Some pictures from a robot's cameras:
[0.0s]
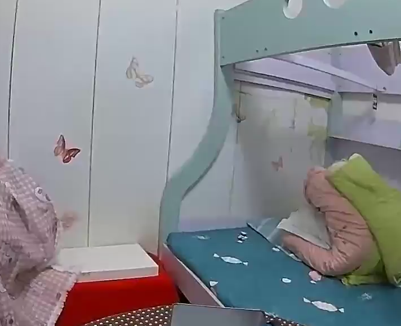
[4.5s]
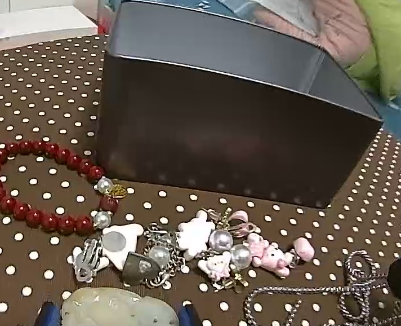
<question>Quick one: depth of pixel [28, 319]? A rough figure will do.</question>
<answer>0.1 meters</answer>
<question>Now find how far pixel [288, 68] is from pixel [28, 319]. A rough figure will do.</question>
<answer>0.2 meters</answer>
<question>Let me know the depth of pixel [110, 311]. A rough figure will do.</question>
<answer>0.1 meters</answer>
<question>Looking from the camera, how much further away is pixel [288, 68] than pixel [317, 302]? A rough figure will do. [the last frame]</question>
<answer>0.1 meters</answer>
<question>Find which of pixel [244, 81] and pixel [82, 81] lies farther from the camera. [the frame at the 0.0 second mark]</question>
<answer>Pixel [244, 81]</answer>
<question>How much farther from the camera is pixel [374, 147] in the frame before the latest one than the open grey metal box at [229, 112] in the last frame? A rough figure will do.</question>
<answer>1.7 meters</answer>
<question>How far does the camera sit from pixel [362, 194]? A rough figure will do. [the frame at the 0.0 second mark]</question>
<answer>1.5 meters</answer>
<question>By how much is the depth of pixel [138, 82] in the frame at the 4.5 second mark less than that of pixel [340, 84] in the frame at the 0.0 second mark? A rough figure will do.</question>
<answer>2.0 meters</answer>
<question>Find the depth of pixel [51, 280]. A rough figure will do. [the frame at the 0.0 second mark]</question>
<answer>1.2 meters</answer>
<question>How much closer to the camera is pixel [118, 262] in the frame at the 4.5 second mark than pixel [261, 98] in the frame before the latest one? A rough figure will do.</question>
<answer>1.8 meters</answer>
